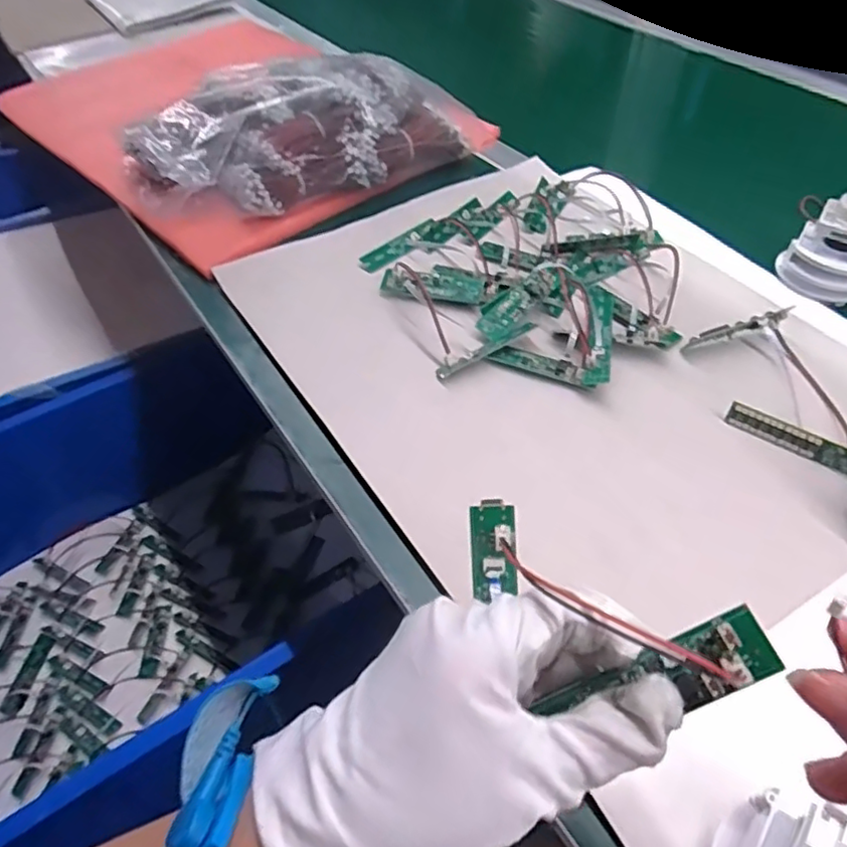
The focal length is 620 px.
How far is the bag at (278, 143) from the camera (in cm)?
62.3
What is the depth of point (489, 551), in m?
0.233
